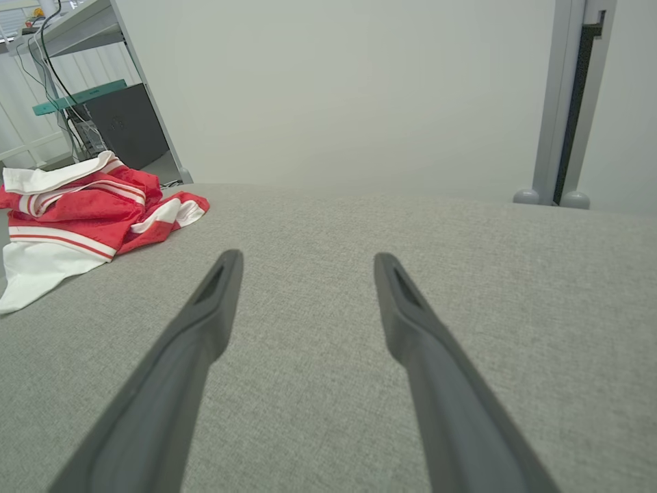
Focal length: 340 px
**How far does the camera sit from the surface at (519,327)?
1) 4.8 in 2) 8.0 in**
2

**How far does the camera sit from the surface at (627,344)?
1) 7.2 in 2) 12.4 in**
1

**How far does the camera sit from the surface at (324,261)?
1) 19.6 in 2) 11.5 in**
2

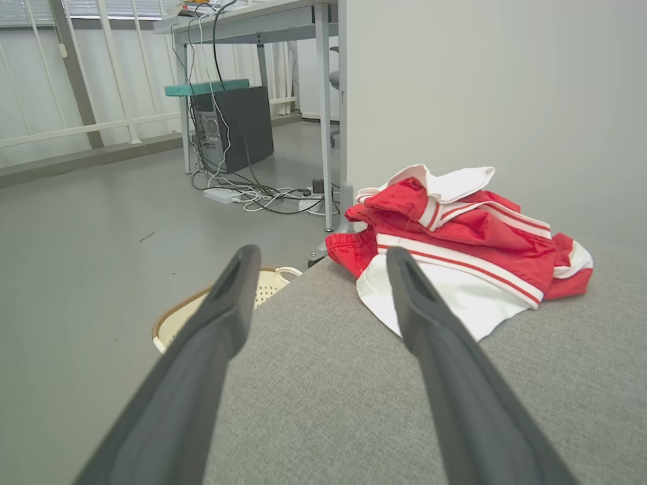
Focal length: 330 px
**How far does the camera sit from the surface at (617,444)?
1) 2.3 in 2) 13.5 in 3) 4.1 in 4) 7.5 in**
4

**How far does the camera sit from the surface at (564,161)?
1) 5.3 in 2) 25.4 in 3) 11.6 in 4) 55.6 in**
2

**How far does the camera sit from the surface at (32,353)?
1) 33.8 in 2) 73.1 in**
1

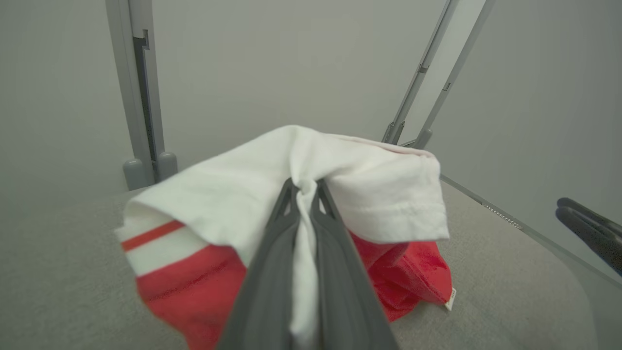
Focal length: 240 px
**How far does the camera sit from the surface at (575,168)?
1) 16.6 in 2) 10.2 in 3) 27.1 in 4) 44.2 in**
3

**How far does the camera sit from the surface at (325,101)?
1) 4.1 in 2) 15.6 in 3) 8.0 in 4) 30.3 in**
4

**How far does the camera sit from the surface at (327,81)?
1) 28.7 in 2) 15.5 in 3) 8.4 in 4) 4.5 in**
1

